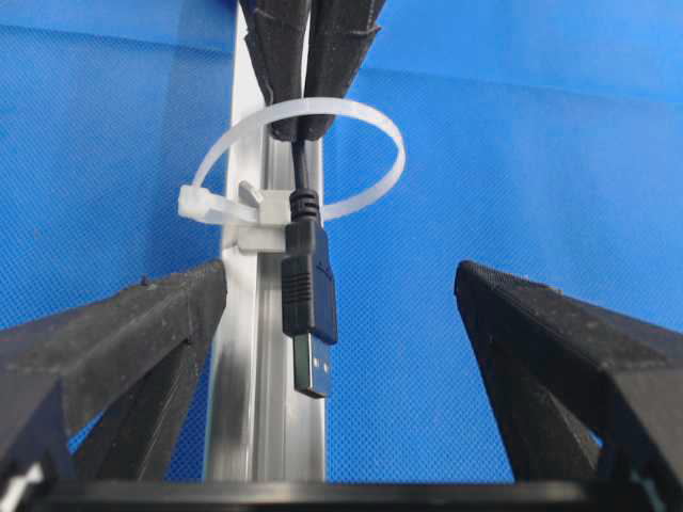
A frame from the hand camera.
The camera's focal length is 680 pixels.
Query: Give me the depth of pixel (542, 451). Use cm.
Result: 11.7 cm from the camera.
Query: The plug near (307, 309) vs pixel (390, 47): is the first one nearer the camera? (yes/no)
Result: yes
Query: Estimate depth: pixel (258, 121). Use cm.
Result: 15.9 cm, roughly.
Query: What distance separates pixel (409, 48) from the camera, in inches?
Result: Looks like 11.2 in.
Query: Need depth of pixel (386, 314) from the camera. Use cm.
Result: That's 22.0 cm.
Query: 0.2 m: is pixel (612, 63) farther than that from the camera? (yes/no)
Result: yes
